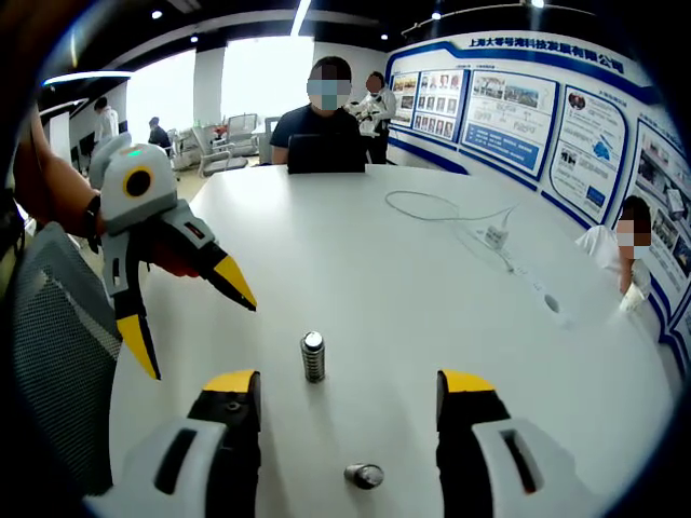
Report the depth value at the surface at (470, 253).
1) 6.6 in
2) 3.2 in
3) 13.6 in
3)
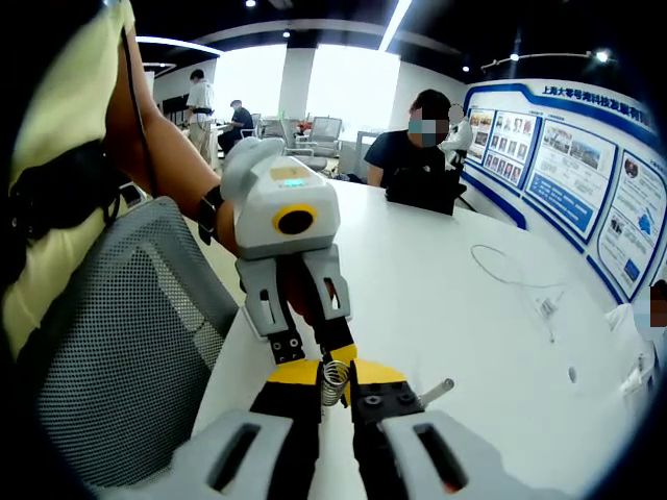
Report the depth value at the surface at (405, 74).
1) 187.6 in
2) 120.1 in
2)
